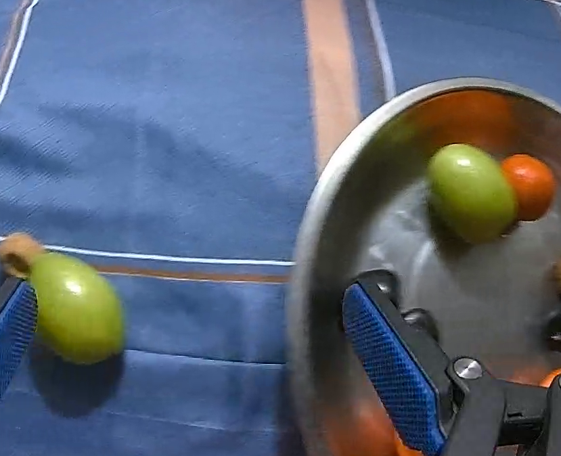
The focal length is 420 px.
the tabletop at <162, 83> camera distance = 20.7 cm
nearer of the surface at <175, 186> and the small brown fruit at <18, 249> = the small brown fruit at <18, 249>
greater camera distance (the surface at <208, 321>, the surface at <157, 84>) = the surface at <157, 84>
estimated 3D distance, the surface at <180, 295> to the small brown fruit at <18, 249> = 7.7 cm
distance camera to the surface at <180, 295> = 18.0 cm
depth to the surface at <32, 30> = 21.6 cm
